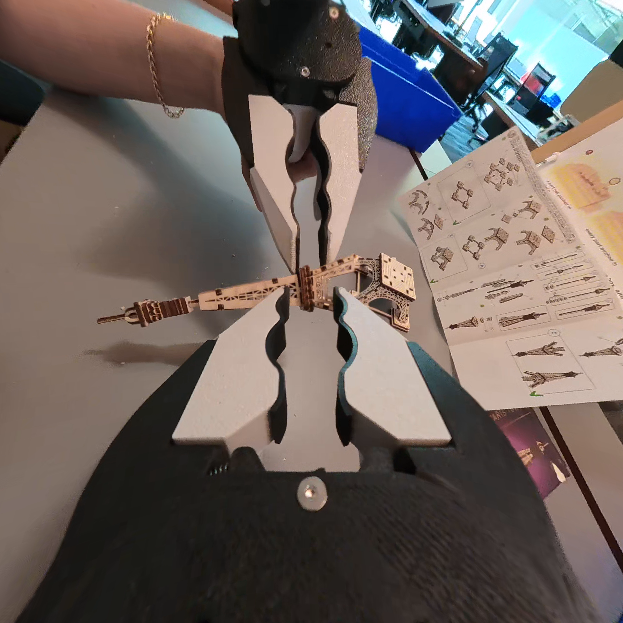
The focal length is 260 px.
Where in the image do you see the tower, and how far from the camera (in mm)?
(242, 296), 156 mm

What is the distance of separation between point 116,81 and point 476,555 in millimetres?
375

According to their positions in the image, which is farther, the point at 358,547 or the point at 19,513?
the point at 19,513

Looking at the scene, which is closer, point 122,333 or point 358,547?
point 358,547

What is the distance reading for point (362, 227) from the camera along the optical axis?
0.377m

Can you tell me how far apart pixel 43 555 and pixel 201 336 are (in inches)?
5.22

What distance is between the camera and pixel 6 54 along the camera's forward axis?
229 mm

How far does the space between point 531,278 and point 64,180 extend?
0.478m

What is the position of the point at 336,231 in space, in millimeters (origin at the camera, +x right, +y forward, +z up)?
(16, 161, 49)

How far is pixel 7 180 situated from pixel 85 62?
0.126 metres

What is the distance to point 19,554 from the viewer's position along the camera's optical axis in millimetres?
121

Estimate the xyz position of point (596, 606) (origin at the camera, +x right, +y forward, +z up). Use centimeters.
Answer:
(26.6, 24.3, -27.5)

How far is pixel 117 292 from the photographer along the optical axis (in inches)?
7.66

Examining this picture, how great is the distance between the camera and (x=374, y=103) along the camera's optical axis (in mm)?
163

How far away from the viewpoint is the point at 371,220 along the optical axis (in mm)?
398

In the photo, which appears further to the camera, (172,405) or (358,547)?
(172,405)

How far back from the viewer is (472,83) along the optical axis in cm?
277.9

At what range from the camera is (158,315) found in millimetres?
150
